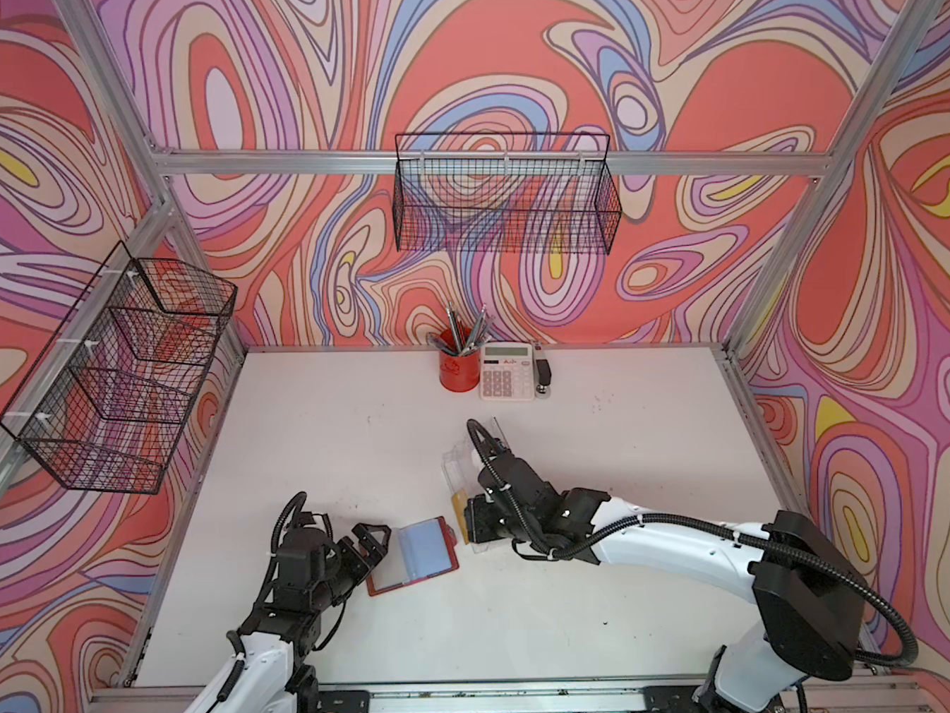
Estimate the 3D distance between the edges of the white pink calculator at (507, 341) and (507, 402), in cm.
16.6
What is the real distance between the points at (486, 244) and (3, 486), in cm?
87.6
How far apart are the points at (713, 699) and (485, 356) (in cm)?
75.9
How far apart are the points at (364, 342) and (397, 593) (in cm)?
62.9
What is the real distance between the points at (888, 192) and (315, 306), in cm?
109.0
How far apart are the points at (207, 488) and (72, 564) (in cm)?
28.2
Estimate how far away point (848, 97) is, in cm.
86.6
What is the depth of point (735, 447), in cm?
107.8
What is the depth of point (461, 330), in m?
1.113
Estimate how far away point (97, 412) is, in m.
0.748
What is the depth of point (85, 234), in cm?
77.5
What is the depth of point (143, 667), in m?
0.800
